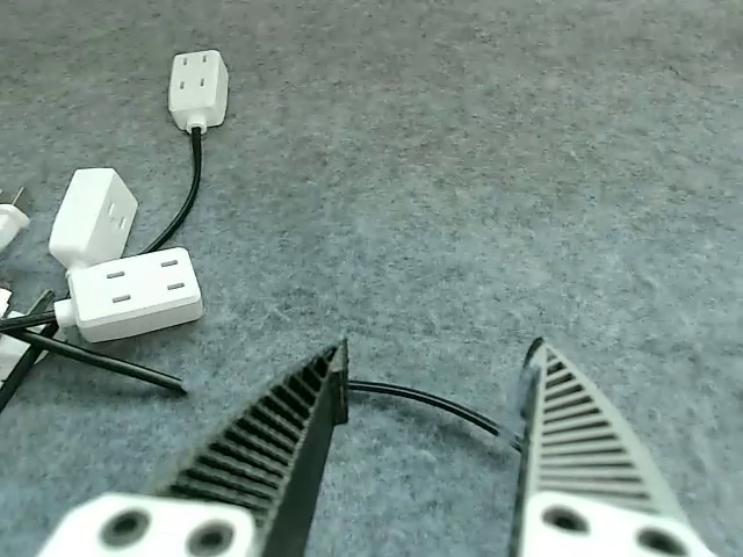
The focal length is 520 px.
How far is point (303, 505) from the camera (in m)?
0.096
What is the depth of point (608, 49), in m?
0.342
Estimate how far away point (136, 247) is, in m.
0.260
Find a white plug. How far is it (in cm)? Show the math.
Position in the image: (197, 93)
Opposite edges: (168, 91), (226, 91)
Size in pixels = 226 − 168 = 58 px
Physical size ≈ 3.3 cm
Distance = focal length × physical size / size in pixels = 520 × 3.3 / 58 = 29.6 cm
